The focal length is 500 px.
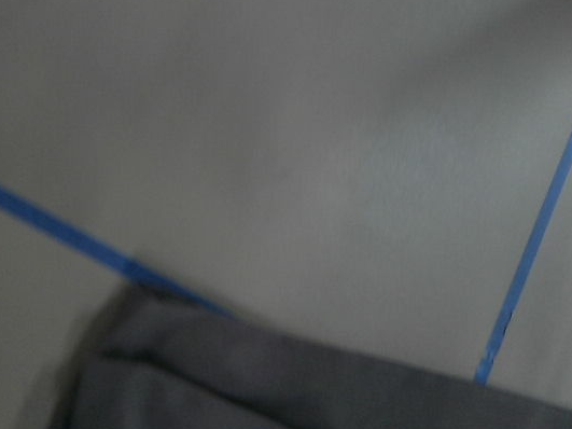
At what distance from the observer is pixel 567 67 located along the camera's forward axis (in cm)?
32.3

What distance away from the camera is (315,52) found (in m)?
0.259

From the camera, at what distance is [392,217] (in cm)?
27.1

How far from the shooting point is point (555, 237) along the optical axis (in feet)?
1.026

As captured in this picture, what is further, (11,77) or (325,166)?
(325,166)

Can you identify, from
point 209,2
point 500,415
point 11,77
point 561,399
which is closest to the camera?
point 11,77

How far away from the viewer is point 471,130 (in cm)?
29.3

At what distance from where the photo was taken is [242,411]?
230mm

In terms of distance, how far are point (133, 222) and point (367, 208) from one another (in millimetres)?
120

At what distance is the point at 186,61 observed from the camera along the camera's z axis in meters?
0.233

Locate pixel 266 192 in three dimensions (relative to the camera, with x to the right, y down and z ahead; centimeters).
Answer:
(-1.0, -1.1, 24.6)

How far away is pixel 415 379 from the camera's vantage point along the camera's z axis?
266mm

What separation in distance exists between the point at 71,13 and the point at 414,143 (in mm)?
183

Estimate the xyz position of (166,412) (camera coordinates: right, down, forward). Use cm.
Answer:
(-5.2, 8.6, 21.8)

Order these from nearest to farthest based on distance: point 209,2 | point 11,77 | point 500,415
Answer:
point 11,77 → point 209,2 → point 500,415

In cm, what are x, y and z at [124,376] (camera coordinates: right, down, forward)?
(-6.9, 6.9, 21.4)

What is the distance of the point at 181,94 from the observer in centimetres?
23.2

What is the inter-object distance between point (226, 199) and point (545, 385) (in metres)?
0.219

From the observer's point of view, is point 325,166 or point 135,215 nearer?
point 135,215

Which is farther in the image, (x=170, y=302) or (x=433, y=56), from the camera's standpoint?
(x=433, y=56)

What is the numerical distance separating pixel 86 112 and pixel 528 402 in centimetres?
28.2

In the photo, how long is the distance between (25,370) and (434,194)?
0.219 metres

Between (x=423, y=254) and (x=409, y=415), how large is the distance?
8.3cm
